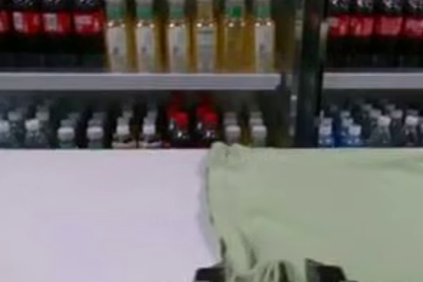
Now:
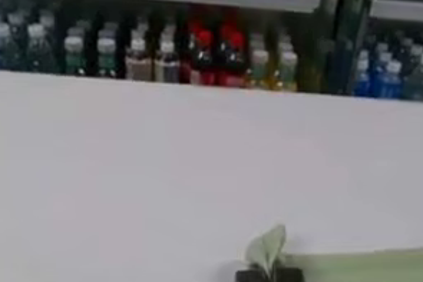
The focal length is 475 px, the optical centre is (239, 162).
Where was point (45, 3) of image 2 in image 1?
[41, 101]
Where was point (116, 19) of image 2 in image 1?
[104, 109]
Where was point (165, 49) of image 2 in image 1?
[147, 131]
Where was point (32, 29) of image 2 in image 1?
[29, 123]
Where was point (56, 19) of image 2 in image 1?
[50, 113]
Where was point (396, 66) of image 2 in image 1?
[357, 129]
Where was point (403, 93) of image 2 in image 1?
hidden
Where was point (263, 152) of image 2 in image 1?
[195, 192]
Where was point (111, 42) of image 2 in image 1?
[99, 129]
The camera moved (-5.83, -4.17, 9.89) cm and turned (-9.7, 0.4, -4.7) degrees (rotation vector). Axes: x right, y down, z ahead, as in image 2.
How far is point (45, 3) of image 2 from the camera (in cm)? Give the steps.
Match in image 1: (41, 101)
Lens distortion: small
With the camera's turn undone = (41, 101) rotated by (9.7, -0.4, 4.7) degrees = (38, -1)
Parallax in x = 38 - 45 = -7 px, too small to triangulate
Depth ≈ 120.7 cm
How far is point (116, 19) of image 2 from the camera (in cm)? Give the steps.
Match in image 1: (104, 109)
Lens distortion: small
With the camera's turn undone = (104, 109) rotated by (9.7, -0.4, 4.7) degrees = (104, 13)
Parallax in x = 104 - 116 = -12 px
Pixels from centre = 104 - 239 = -135 px
Depth = (focal length × move right - pixels from centre × move ahead) / parallax = (475 × (-5.83) - (-135) × 9.89) / (-12) = (-2769.25 - (-1335.15)) / (-12) = -1434.1 / (-12) = 119.5 cm
